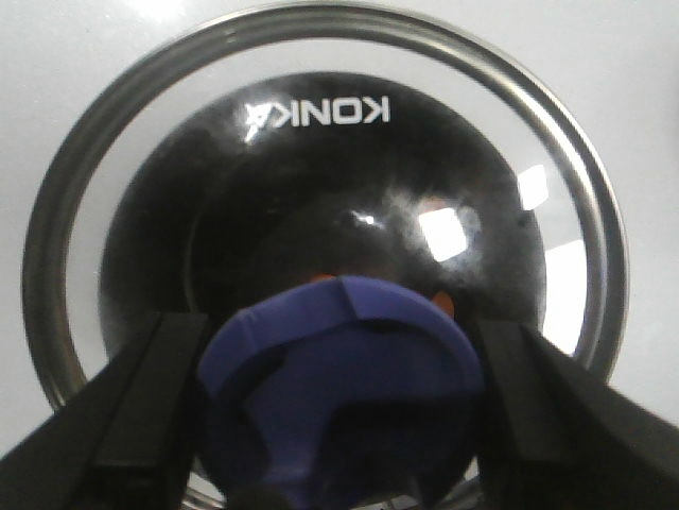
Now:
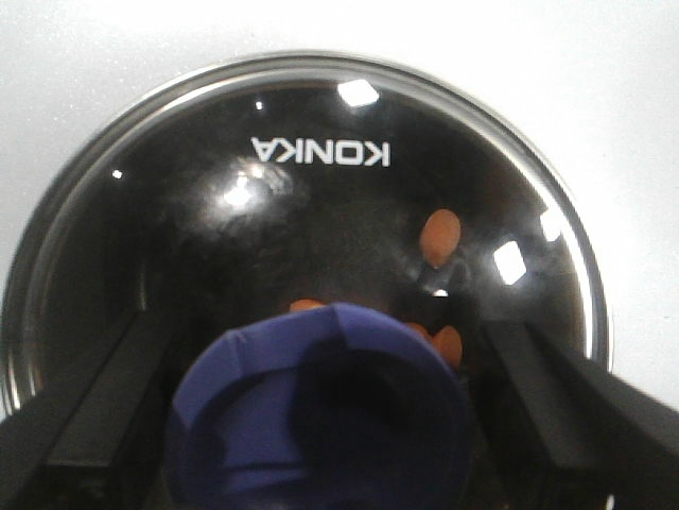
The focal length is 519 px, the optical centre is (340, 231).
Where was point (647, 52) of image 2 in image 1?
[612, 91]
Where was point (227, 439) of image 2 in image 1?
moved
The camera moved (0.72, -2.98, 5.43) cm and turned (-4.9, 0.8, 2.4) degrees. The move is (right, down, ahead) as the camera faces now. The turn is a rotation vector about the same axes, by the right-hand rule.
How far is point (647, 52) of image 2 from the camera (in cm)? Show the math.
Same point in image 1: (612, 91)
Lens distortion: small
With the camera's turn undone = (612, 91) rotated by (4.9, -0.8, -2.4) degrees = (603, 32)
Disparity in x = 603 - 647 = -44 px
Pixels from centre = 603 - 340 = 263 px
Depth = (focal length × move right - pixels from centre × move ahead) / disparity = (519 × 0.72 - 263 × 5.43) / (-44) = (373.68 - 1428.09) / (-44) = -1054.41 / (-44) = 24.0 cm
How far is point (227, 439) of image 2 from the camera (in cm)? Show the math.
Same point in image 1: it moved, so can't triangulate
Depth ≈ 9.5 cm
